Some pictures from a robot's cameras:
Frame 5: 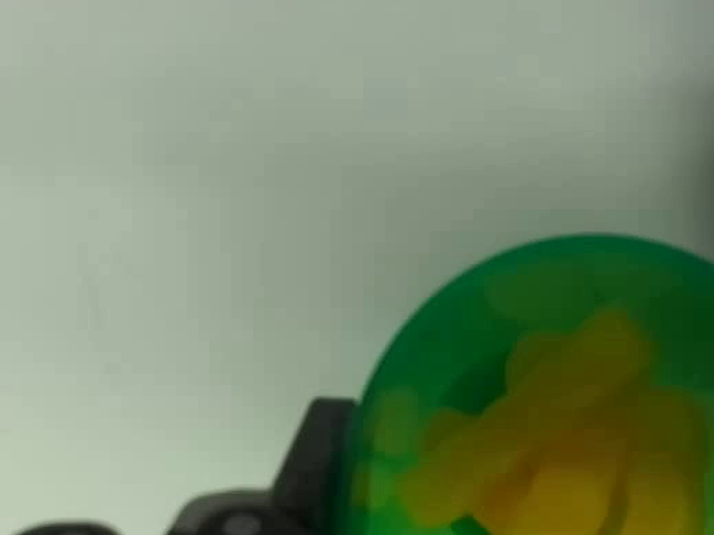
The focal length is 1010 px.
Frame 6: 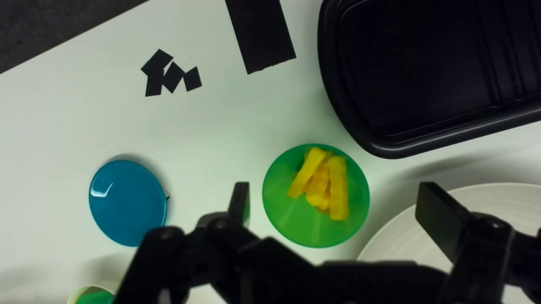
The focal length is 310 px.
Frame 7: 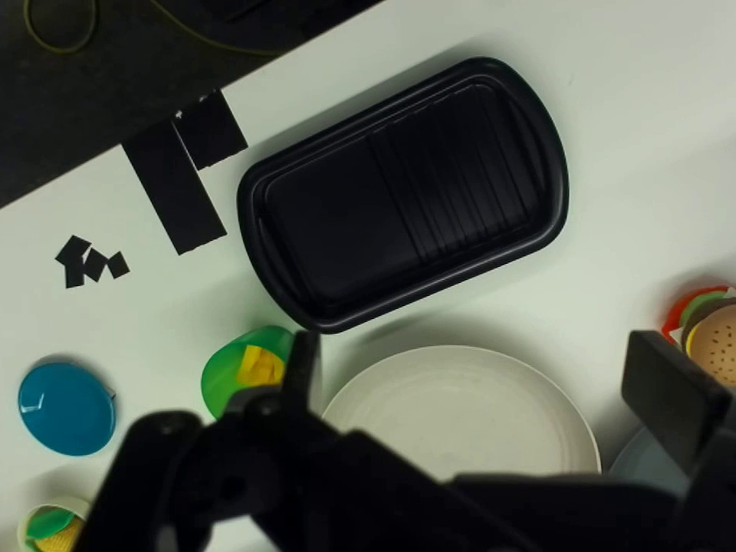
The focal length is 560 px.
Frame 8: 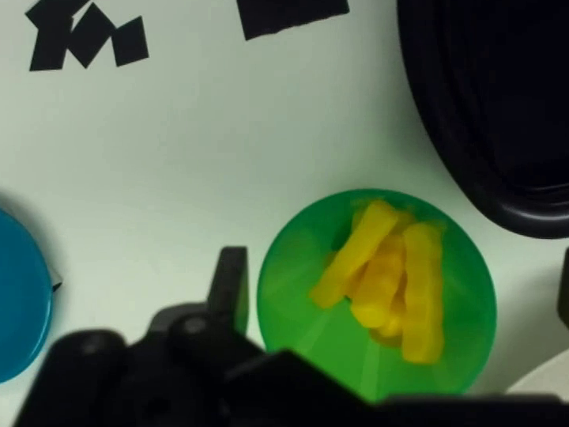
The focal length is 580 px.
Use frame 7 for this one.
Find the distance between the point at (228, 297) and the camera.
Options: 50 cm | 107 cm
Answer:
50 cm
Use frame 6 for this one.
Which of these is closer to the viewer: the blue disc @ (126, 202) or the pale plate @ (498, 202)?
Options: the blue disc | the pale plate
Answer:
the pale plate
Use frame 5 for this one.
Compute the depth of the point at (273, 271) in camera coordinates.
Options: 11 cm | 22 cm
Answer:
22 cm
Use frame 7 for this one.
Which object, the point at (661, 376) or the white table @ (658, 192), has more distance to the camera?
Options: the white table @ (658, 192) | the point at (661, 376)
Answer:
the white table @ (658, 192)
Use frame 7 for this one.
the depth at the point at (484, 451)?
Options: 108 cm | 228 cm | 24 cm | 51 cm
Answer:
51 cm
